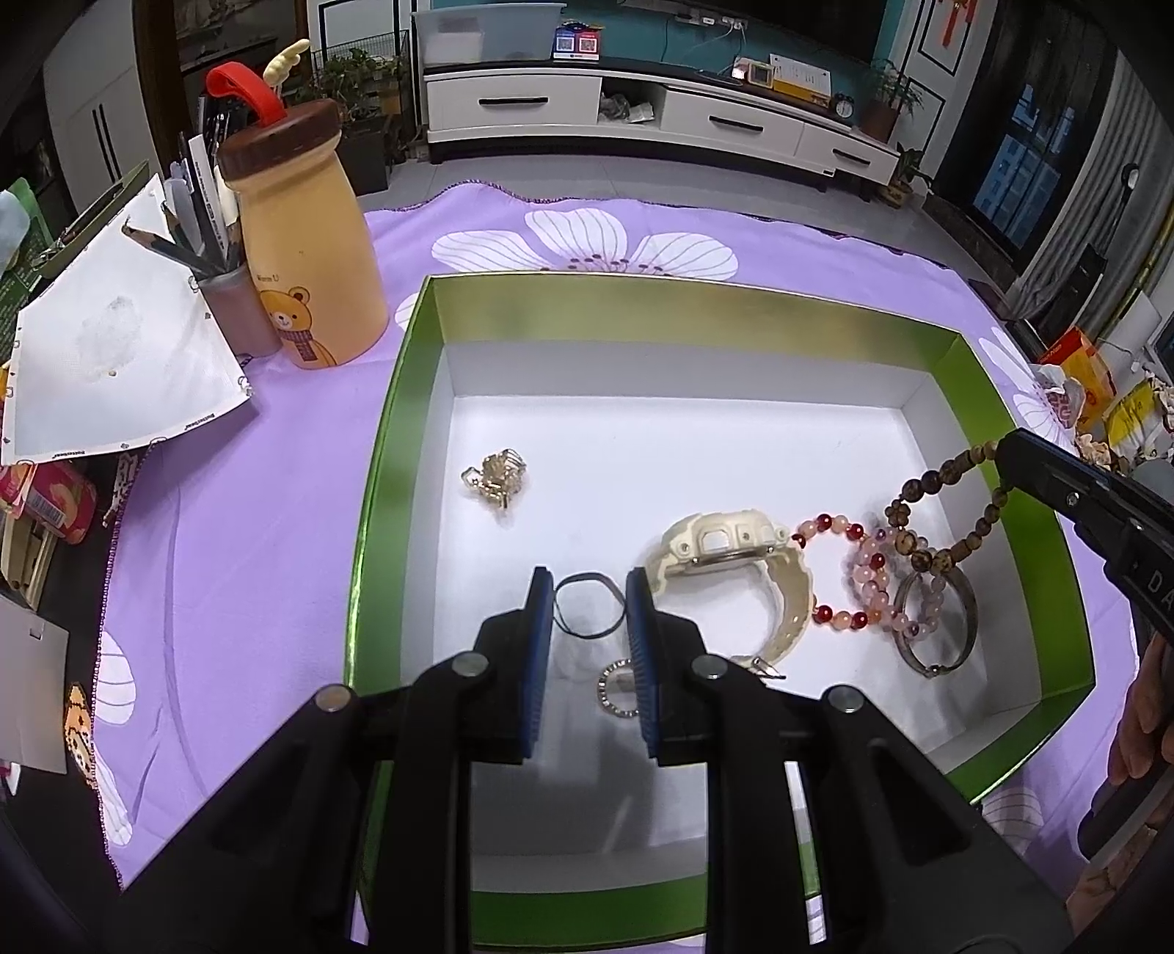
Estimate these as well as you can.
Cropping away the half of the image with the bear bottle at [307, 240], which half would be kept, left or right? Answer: right
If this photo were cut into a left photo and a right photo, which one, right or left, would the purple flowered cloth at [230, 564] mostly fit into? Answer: left
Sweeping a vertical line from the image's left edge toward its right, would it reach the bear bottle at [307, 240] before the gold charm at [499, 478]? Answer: yes
